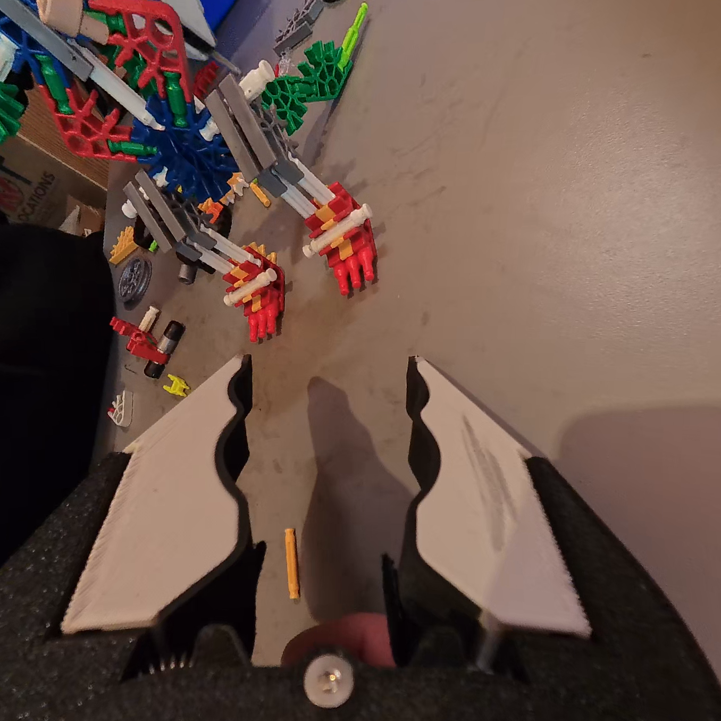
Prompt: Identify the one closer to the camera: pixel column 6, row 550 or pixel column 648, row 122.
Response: pixel column 648, row 122

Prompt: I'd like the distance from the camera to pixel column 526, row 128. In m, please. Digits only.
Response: 0.166

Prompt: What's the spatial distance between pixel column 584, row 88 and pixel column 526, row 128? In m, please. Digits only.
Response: 0.019

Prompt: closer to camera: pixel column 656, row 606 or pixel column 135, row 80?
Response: pixel column 656, row 606

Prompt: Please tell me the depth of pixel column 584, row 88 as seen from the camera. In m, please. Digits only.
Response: 0.158

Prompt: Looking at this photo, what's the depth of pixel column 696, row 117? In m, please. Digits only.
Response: 0.134

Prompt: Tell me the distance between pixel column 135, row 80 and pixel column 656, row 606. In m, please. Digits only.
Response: 0.200

